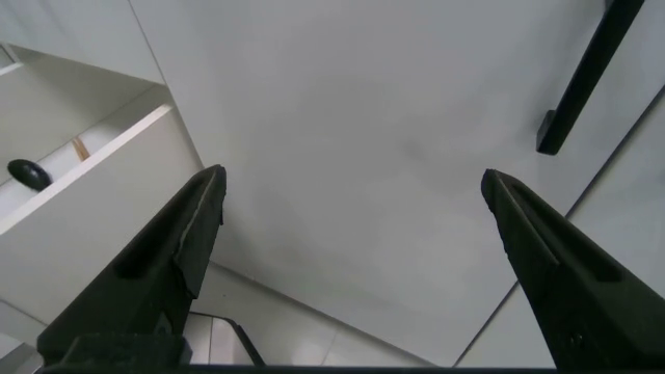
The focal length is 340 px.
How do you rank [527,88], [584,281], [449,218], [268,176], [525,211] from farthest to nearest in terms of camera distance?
[268,176]
[449,218]
[527,88]
[525,211]
[584,281]

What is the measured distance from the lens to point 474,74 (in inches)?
8.47

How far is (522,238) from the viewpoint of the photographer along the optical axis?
0.100 m

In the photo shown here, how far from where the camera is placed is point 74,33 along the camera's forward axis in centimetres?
37.3

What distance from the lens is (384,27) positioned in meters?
0.219

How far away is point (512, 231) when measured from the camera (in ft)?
0.349

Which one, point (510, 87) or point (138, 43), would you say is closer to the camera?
point (510, 87)

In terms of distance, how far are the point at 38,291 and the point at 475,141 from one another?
1.503ft

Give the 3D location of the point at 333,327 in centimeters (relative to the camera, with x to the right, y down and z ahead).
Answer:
(0.4, 25.8, 62.7)

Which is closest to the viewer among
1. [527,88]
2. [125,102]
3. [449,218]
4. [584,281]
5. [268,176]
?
[584,281]

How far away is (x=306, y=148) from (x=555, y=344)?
27.1 centimetres

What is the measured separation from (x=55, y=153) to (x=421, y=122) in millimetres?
712

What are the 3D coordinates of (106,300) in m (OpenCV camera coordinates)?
(-0.046, 0.023, 0.069)

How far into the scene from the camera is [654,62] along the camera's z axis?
0.574 feet

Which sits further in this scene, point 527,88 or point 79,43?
point 79,43

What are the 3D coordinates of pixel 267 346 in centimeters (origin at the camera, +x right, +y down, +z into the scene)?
(-11.8, 29.2, 62.6)

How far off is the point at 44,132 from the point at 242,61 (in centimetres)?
55.7

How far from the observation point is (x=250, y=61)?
0.944 ft

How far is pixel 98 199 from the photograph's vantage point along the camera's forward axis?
370mm

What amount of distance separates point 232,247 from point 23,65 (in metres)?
0.445

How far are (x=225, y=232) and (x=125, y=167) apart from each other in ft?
0.709

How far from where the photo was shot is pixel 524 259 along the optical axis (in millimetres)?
99

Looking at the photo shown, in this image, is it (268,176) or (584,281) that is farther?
(268,176)
